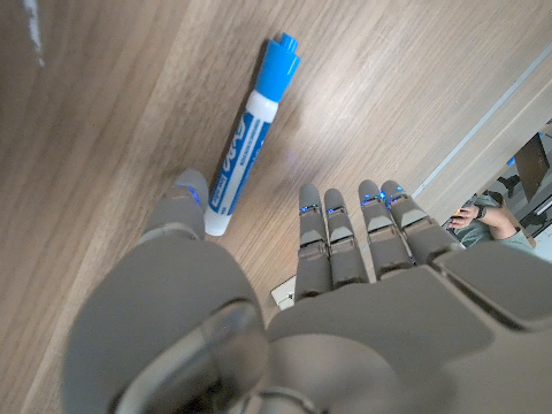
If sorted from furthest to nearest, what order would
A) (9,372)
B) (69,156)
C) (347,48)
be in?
(9,372)
(347,48)
(69,156)

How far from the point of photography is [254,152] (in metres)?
0.140

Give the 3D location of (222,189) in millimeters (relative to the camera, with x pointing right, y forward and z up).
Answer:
(-31, 151, 9)

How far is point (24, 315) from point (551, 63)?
1.566ft

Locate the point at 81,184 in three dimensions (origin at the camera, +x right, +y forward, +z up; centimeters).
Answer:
(-9.1, 12.2, 0.9)

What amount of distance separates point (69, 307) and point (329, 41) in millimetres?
213

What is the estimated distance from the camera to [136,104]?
11.2 cm

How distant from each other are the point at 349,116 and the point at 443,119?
0.377 feet

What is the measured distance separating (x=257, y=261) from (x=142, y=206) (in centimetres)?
11.5

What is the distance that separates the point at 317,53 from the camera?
0.445 feet

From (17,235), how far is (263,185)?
128mm

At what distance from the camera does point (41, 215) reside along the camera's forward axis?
0.123 metres

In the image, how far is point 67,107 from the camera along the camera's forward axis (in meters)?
0.103

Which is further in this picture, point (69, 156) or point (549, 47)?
point (549, 47)

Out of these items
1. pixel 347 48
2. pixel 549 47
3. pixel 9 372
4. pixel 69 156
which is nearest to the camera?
pixel 69 156

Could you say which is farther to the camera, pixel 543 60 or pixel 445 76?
pixel 543 60

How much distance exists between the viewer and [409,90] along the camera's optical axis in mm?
185

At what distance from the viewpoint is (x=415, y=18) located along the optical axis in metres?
0.150

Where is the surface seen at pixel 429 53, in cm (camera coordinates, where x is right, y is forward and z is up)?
(10.3, 17.2, 9.4)

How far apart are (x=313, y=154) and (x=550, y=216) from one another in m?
2.204

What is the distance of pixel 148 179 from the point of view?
0.136m

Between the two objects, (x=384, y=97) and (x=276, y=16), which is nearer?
(x=276, y=16)

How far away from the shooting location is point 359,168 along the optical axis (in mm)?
215
